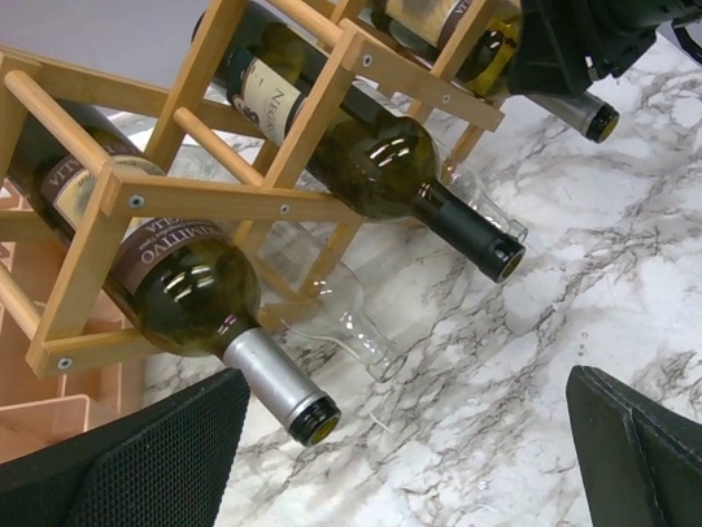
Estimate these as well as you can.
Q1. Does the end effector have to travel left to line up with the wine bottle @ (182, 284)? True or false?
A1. True

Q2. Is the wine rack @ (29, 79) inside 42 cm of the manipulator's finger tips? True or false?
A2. True

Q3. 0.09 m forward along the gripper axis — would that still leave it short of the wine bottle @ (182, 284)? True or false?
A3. True

